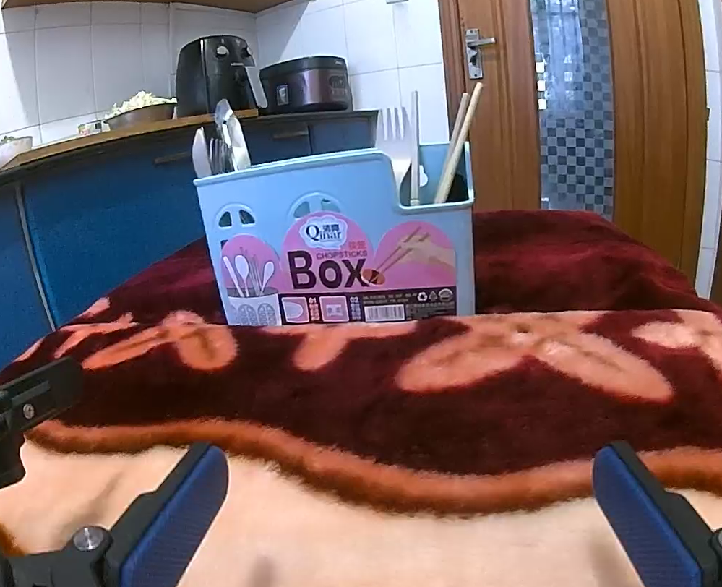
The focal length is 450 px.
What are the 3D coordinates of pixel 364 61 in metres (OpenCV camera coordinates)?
(-0.005, -0.856, 1.477)

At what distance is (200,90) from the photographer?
1.117 m

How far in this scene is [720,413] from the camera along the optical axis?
0.480 ft

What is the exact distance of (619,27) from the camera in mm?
1027

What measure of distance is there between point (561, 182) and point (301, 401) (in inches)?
54.07

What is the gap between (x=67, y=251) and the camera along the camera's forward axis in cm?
64.5

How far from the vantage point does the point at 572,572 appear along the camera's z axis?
0.333ft

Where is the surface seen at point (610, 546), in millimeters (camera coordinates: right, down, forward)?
(76, 79, 106)

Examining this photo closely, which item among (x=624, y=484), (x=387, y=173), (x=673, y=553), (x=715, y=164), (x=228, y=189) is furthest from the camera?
(x=715, y=164)

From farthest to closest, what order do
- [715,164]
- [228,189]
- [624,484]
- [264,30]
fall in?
1. [264,30]
2. [715,164]
3. [228,189]
4. [624,484]

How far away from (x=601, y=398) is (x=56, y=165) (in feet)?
2.635

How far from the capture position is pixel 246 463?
0.175 metres

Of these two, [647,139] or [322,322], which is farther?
[647,139]

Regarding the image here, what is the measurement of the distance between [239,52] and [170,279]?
1002 mm

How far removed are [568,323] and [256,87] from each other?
1.169 m

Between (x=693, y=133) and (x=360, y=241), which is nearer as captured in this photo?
(x=360, y=241)

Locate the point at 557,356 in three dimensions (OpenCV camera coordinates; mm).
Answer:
(104, 33, 218)

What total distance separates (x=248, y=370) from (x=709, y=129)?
1470 mm

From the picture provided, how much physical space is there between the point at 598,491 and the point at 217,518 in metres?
0.132

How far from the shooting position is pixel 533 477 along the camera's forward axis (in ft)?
0.469

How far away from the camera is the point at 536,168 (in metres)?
1.345

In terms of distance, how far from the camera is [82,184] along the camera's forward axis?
2.147 ft

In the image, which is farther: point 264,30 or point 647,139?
point 264,30
